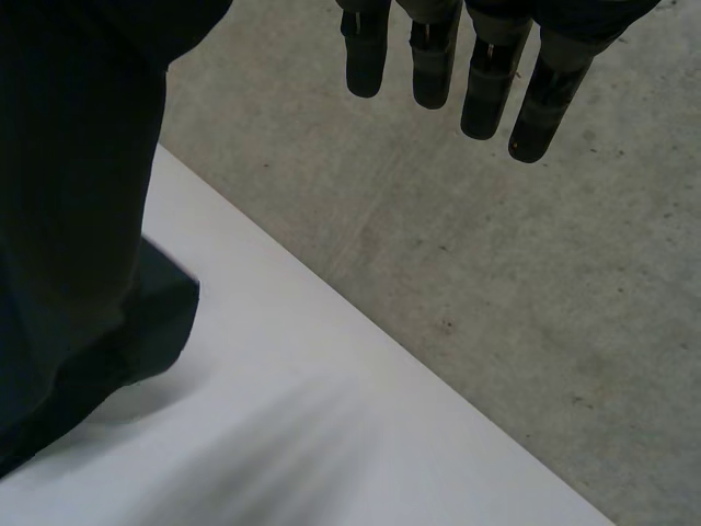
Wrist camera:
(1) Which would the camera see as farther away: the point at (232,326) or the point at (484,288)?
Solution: point at (484,288)
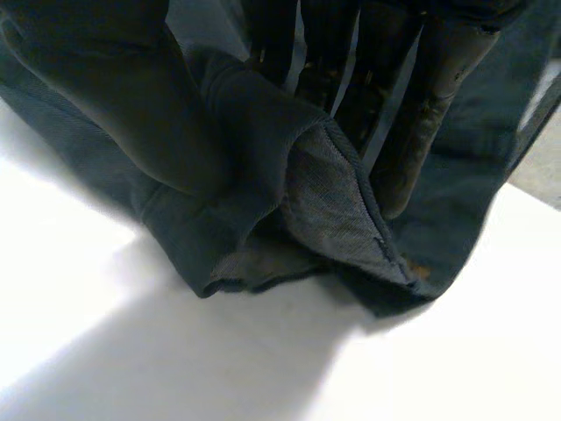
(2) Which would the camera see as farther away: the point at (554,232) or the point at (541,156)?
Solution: point at (541,156)
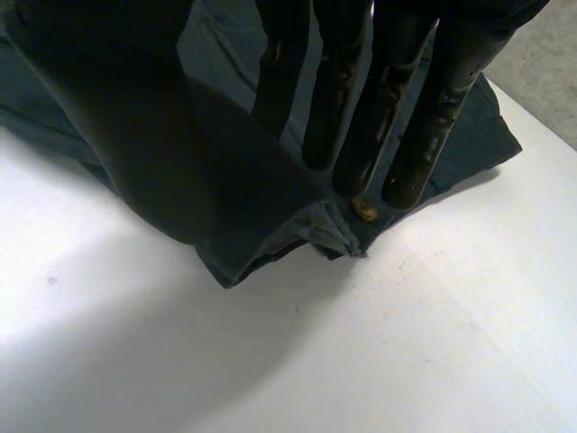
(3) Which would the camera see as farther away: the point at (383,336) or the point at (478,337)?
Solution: point at (478,337)
